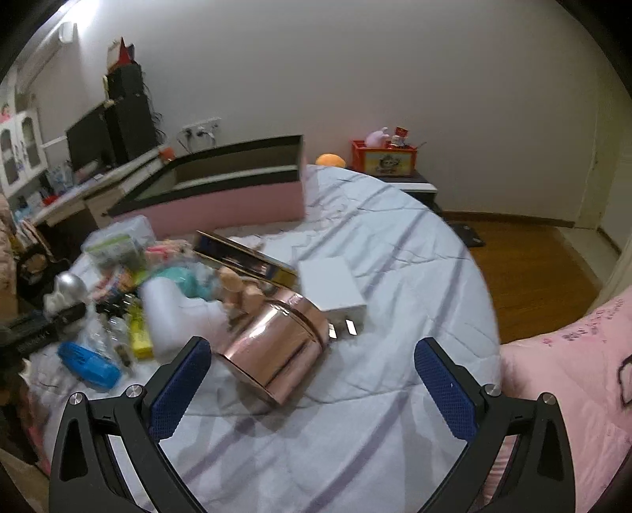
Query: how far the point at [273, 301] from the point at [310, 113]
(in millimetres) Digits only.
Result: 1301
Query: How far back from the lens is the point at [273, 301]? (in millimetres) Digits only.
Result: 131
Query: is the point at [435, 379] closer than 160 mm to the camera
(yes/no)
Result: Yes.
